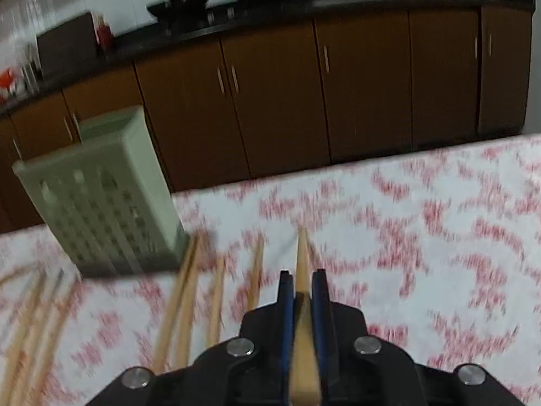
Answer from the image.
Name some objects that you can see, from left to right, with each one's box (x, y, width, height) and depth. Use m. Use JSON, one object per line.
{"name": "wooden cabinet", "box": [11, 93, 67, 67], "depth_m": 1.213}
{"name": "green plastic basket", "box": [13, 107, 175, 170], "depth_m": 0.246}
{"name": "wooden cabinet", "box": [135, 41, 114, 149], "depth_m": 1.312}
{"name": "wooden cabinet", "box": [221, 22, 108, 156], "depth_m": 1.305}
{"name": "wooden cabinet", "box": [316, 12, 96, 149], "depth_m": 1.344}
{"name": "wooden cabinet", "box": [409, 10, 70, 135], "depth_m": 1.307}
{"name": "wooden cabinet", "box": [478, 6, 54, 128], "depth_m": 1.288}

